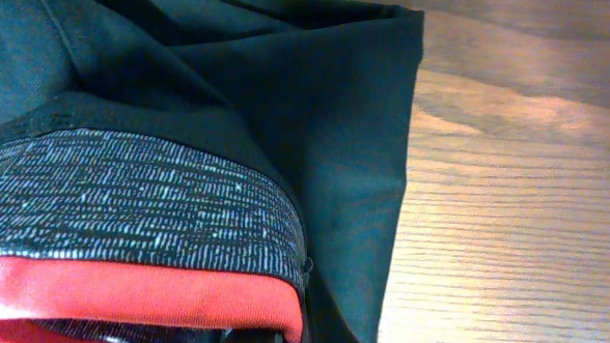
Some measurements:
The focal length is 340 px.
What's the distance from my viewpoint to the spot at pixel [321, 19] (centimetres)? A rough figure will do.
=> It's roughly 15 centimetres from the lens.
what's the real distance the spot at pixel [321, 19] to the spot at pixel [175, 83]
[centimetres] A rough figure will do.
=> It comes to 7 centimetres.
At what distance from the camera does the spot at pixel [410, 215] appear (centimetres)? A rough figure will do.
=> Looks like 17 centimetres.
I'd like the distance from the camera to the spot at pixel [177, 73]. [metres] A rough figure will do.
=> Estimated at 0.14 metres.
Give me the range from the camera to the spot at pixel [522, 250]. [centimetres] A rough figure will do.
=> The depth is 18 centimetres.
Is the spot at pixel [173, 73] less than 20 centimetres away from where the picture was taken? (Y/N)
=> Y
